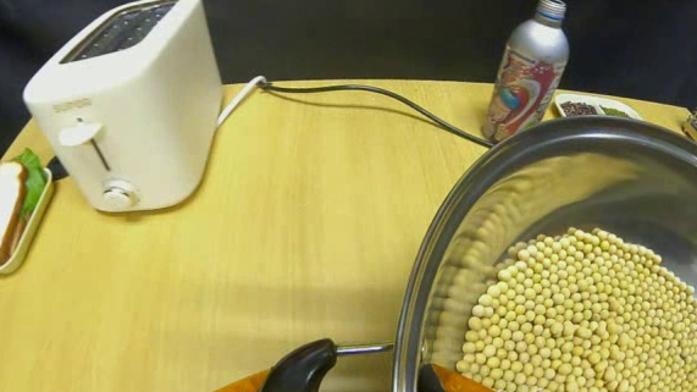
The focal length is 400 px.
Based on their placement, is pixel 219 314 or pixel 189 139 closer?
pixel 219 314

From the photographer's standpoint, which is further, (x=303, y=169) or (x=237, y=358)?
(x=303, y=169)

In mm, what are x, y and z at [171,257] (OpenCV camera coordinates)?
(-146, 56, 295)

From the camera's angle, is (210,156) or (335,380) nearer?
(335,380)

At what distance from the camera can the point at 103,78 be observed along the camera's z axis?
0.726 ft

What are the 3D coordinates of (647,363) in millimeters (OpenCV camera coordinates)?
(161, 101, 146)

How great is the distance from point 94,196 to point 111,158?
0.059 metres

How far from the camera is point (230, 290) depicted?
27.8cm

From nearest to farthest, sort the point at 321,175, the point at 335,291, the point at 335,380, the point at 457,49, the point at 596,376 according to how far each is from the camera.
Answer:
1. the point at 596,376
2. the point at 335,380
3. the point at 335,291
4. the point at 321,175
5. the point at 457,49

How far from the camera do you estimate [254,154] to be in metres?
0.383

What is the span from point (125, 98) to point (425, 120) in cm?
30.7

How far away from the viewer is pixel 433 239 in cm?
13.1

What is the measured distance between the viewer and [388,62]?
582 mm

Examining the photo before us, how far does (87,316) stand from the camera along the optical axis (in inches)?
9.74

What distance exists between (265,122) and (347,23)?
0.240 m

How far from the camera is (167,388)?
218 mm

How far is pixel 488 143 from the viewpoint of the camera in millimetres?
391

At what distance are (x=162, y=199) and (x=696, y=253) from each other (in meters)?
0.417

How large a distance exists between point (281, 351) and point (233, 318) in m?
0.045

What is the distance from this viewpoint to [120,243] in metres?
0.300

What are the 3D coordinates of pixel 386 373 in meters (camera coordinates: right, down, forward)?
(0.024, 0.133, 0.234)

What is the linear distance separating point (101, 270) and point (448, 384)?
29.4 cm

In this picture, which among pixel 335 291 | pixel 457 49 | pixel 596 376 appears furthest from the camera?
pixel 457 49
